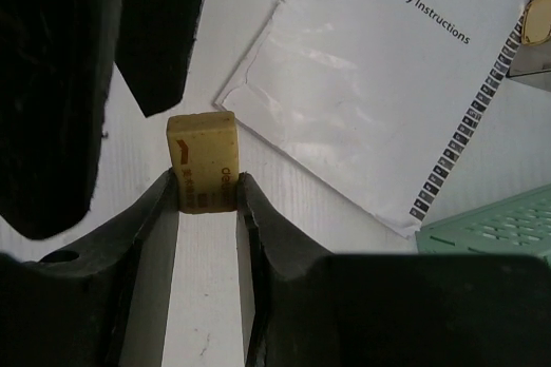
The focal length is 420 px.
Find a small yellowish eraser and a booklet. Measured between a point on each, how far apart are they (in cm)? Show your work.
Small yellowish eraser: at (203, 138), depth ≈ 12.7 cm
Booklet: at (372, 73), depth ≈ 31.3 cm
Offset across the image ≈ 12.7 cm
Depth offset = 31.3 − 12.7 = 18.6 cm
Total distance = √(offset across the image² + depth offset²) = √(12.7² + 18.6²) = 22.5 cm
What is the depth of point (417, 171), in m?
0.32
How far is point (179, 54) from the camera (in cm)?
13.7
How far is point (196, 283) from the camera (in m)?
0.28
